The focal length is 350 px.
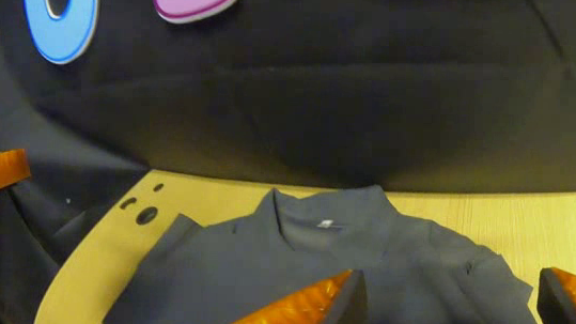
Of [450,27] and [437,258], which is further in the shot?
[437,258]

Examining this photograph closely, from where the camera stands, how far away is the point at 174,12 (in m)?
0.305

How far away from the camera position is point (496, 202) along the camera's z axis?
1.237 ft

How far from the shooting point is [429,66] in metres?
0.255

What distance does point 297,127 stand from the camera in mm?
396

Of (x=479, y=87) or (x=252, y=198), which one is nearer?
(x=479, y=87)

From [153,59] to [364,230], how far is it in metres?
0.352

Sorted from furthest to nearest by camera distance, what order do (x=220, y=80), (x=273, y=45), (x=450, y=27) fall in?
(x=220, y=80) > (x=273, y=45) > (x=450, y=27)

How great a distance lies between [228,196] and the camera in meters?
0.607

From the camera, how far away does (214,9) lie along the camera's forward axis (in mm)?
284

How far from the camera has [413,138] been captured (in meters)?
0.343

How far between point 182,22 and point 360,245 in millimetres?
341

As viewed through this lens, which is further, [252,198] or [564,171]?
[252,198]

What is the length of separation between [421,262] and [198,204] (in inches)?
16.24

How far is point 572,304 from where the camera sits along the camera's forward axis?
7.9 centimetres

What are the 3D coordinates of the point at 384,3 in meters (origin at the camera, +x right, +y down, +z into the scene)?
(0.062, -0.133, 0.224)

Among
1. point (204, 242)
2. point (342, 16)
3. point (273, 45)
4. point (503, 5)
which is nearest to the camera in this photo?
point (503, 5)

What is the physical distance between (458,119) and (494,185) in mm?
146

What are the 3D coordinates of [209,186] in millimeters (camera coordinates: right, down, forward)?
(-154, 53, 653)

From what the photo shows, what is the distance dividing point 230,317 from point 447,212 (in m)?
0.314

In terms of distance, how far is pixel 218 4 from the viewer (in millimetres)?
279

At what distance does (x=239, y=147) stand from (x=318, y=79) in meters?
0.208

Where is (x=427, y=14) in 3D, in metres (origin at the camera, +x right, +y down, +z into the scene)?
(0.095, -0.124, 0.216)
